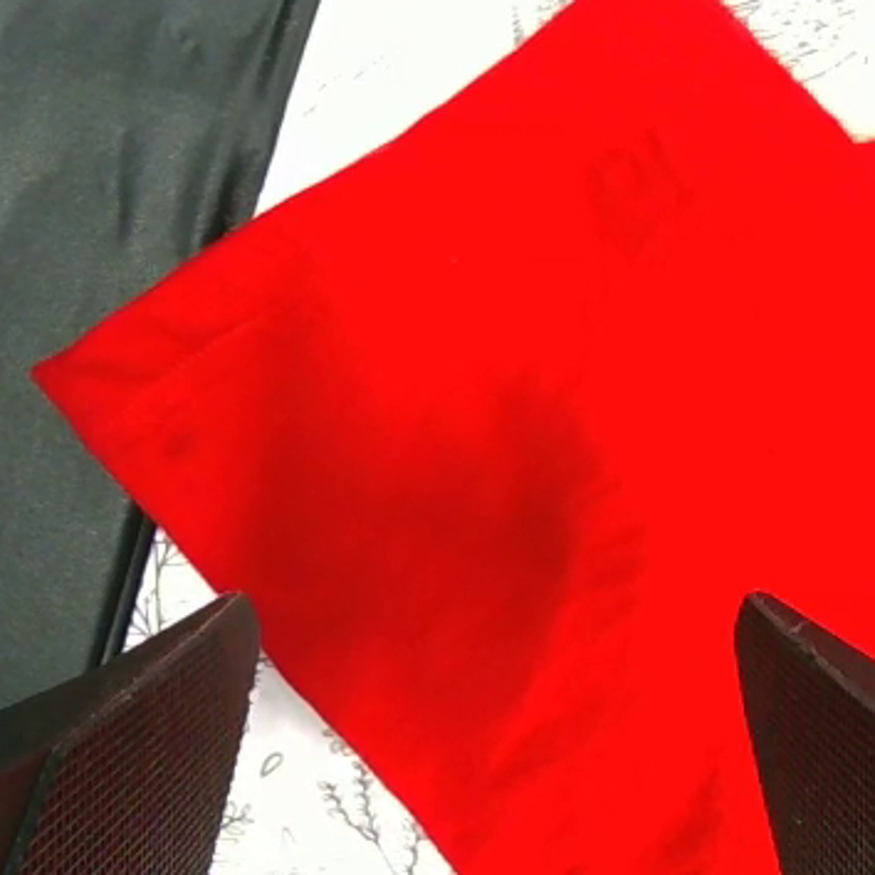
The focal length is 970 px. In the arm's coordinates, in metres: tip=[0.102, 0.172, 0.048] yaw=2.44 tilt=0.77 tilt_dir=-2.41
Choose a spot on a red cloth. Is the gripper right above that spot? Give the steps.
Red cloth: at (448, 406)
Where the gripper would land: (471, 571)
Error right in the picture ≈ -0.004 m
Error up in the picture ≈ 0.031 m
Picture right, in the arm's axes = (cos(yaw), sin(yaw)) = (cos(2.44), sin(2.44)) = (-0.764, 0.645)
Picture up, in the arm's axes = (-sin(yaw), cos(yaw)) = (-0.645, -0.764)
Move = error right × picture right + error up × picture up = -0.004 × (-0.764, 0.645) + 0.031 × (-0.645, -0.764) = (-0.017, -0.026) m
New position = tip + move = (0.102, 0.172) + (-0.017, -0.026) = (0.085, 0.146) m
Length of the move = √((-0.017)² + (-0.026)²) = 0.031 m
Lined up (within 0.02 m)? 0.031 ≥ 0.02, so no
